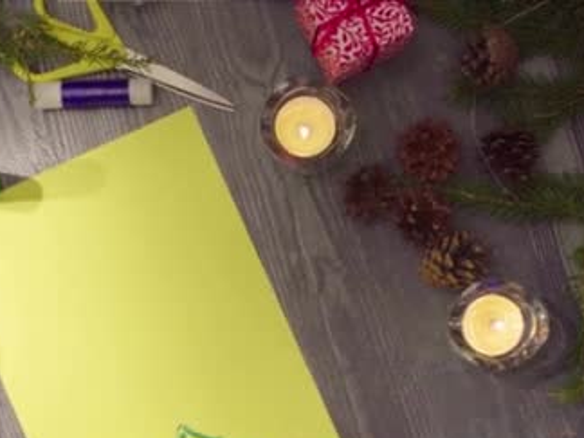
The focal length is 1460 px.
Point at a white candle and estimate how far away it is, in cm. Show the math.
Pixel: (492, 325)
Edge pixels: (462, 330), (525, 319)
Apparent span = sqrt((525 - 462)^2 + (330 - 319)^2) = 64 px
Physical span: about 4.4 cm
Distance = focal length * physical span / apparent span = 1460 * 4.4 / 64 = 100.4 cm
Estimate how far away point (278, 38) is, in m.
1.040
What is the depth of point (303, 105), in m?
1.016
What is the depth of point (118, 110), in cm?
104.3
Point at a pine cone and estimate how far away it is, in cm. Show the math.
Pixel: (455, 262)
Edge pixels: (420, 273), (485, 251)
Apparent span = sqrt((485 - 420)^2 + (273 - 251)^2) = 69 px
Physical span: about 4.7 cm
Distance = focal length * physical span / apparent span = 1460 * 4.7 / 69 = 99.4 cm
